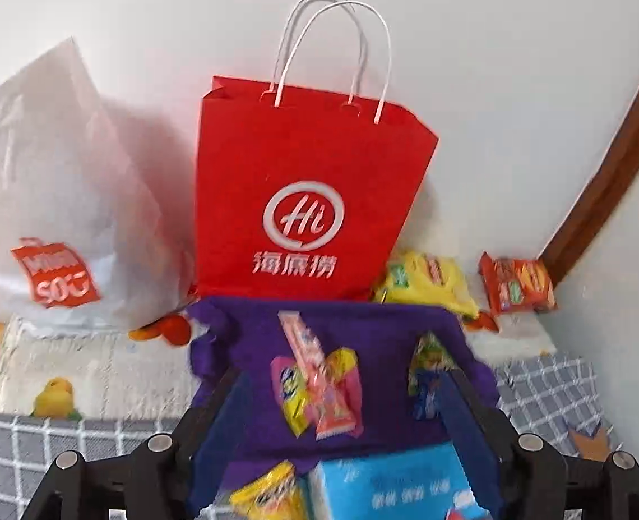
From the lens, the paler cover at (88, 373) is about 31.5 centimeters away.
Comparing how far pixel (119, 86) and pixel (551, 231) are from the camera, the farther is pixel (551, 231).
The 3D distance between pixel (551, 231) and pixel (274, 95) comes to 60.8 centimeters.
